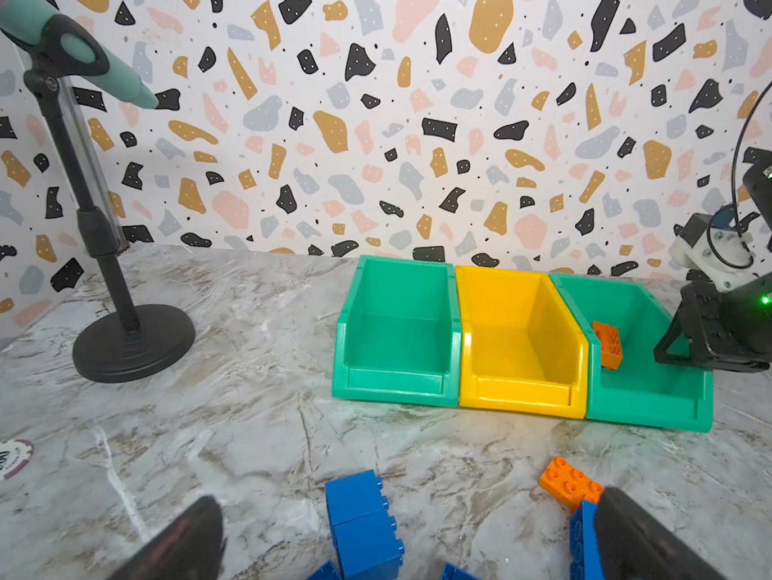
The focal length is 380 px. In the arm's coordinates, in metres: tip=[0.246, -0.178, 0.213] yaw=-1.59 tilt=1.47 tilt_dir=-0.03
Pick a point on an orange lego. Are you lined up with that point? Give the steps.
Orange lego: at (566, 482)
Where the gripper would land if it went straight down: below the image
Gap right in the image ≈ 0.159 m
Gap up in the image ≈ 0.137 m
Image right, in the arm's axes = (cos(yaw), sin(yaw)) = (cos(-1.59), sin(-1.59)) = (-0.019, -1.000)
Image up, in the arm's axes = (-sin(yaw), cos(yaw)) = (1.000, -0.019)
Move = gap right × image right + gap up × image up = 0.159 × (-0.019, -1.000) + 0.137 × (1.000, -0.019) = (0.134, -0.162) m
New position = tip + move = (0.246, -0.178) + (0.134, -0.162) = (0.380, -0.340) m
Distance to move = √(0.134² + (-0.162)²) = 0.210 m
Lined up (within 0.02 m)? 0.210 ≥ 0.02, so no
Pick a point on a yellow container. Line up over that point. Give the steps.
Yellow container: at (524, 362)
Where the gripper would land if it went straight down: below the image
Gap right in the image ≈ 0.166 m
Gap up in the image ≈ 0.289 m
Image right, in the arm's axes = (cos(yaw), sin(yaw)) = (cos(-1.59), sin(-1.59)) = (-0.019, -1.000)
Image up, in the arm's axes = (-sin(yaw), cos(yaw)) = (1.000, -0.019)
Move = gap right × image right + gap up × image up = 0.166 × (-0.019, -1.000) + 0.289 × (1.000, -0.019) = (0.286, -0.171) m
New position = tip + move = (0.246, -0.178) + (0.286, -0.171) = (0.532, -0.349) m
Distance to move = √(0.286² + (-0.171)²) = 0.333 m
Lined up before the move (within 0.02 m)? 0.333 ≥ 0.02, so no
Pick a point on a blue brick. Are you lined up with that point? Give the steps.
Blue brick: at (367, 545)
Where the gripper would land if it went straight down: below the image
Gap right in the image ≈ -0.005 m
Gap up in the image ≈ 0.076 m
Image right, in the arm's axes = (cos(yaw), sin(yaw)) = (cos(-1.59), sin(-1.59)) = (-0.019, -1.000)
Image up, in the arm's axes = (-sin(yaw), cos(yaw)) = (1.000, -0.019)
Move = gap right × image right + gap up × image up = -0.005 × (-0.019, -1.000) + 0.076 × (1.000, -0.019) = (0.076, 0.004) m
New position = tip + move = (0.246, -0.178) + (0.076, 0.004) = (0.322, -0.174) m
Distance to move = √(0.076² + 0.004²) = 0.076 m
Lined up (within 0.02 m)? 0.076 ≥ 0.02, so no
